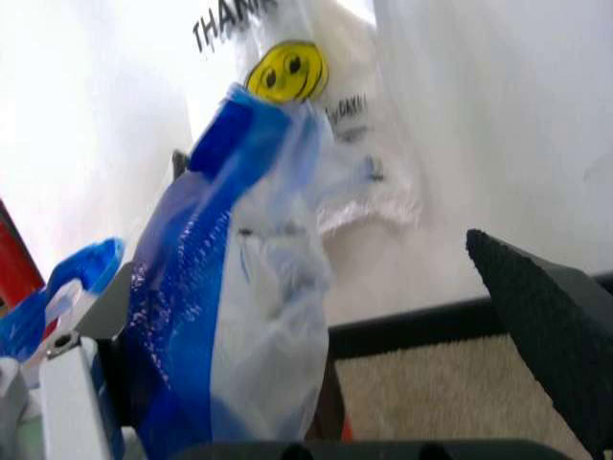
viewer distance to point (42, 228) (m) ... 0.72
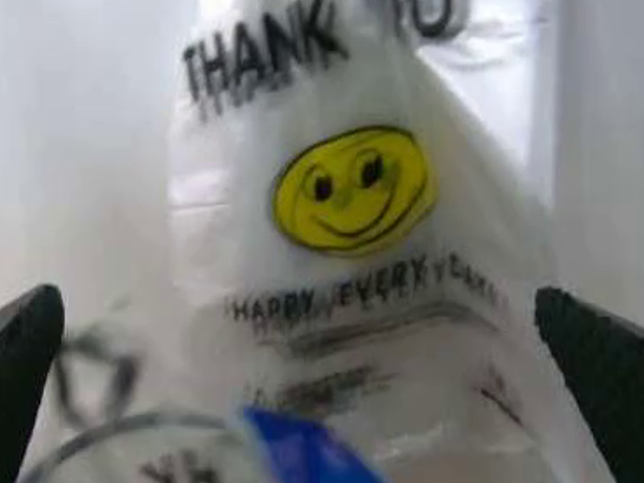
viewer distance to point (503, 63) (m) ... 0.29
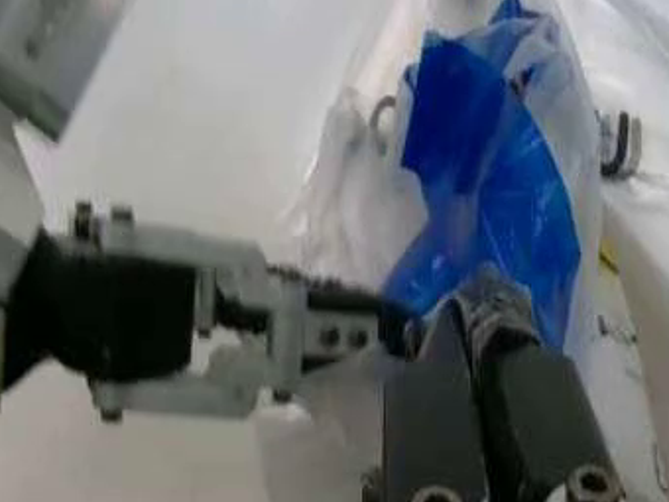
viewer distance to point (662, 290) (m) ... 0.34
